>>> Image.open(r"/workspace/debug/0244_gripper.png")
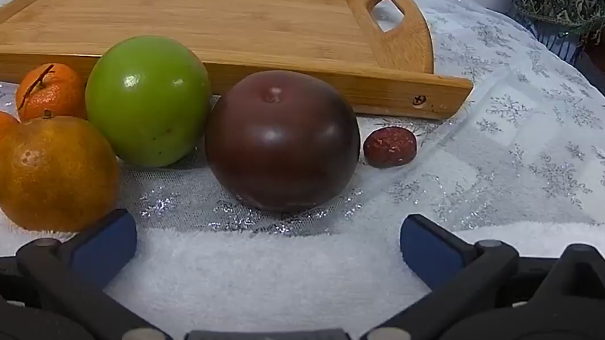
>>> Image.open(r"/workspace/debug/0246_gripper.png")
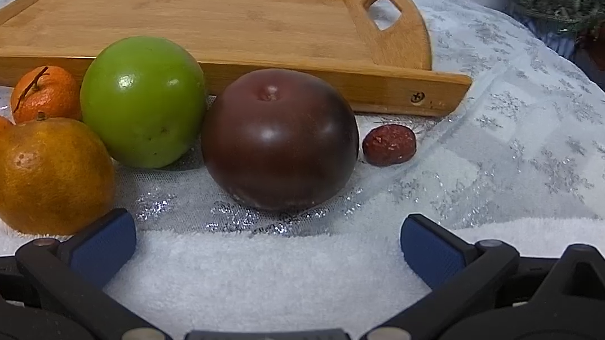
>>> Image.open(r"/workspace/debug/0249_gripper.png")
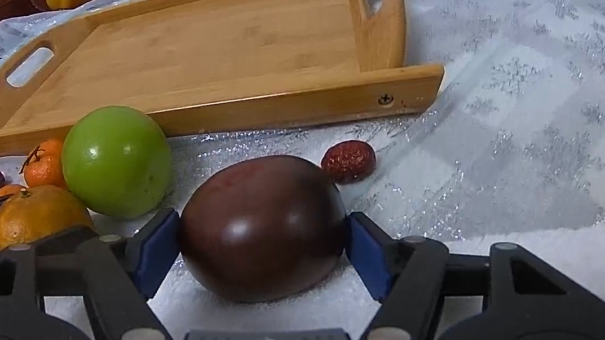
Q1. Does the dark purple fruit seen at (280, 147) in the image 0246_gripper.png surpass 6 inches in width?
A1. no

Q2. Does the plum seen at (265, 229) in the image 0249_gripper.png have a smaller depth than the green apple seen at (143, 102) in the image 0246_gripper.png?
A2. yes

